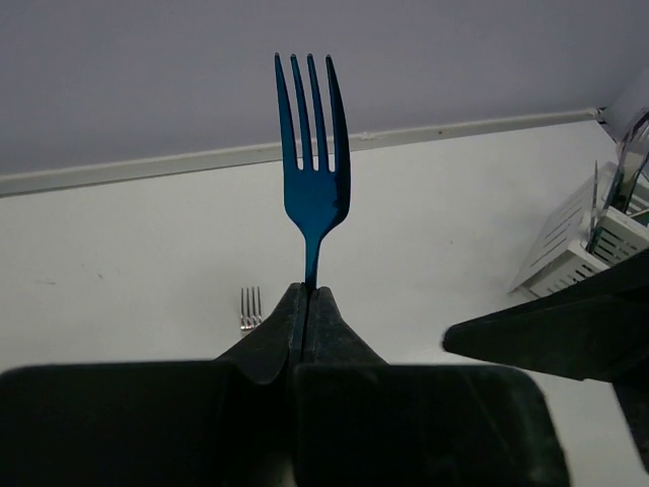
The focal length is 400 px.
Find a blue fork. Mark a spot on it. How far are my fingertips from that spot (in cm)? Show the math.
Where the fingertips would meet: pixel (311, 292), depth ≈ 14.9 cm
Blue fork: pixel (316, 195), depth ≈ 14.3 cm
Forward = object depth - fingertip depth = 14.3 - 14.9 = -0.6 cm
Right of the fingertips ≈ 0.2 cm
Down from the fingertips ≈ -3.6 cm
Straight-line distance = √(forward² + right² + down²) = √((-0.6)² + 0.2² + (-3.6)²) = 3.7 cm
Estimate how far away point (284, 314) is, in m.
0.111
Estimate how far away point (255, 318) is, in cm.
46.8
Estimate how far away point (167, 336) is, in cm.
44.1
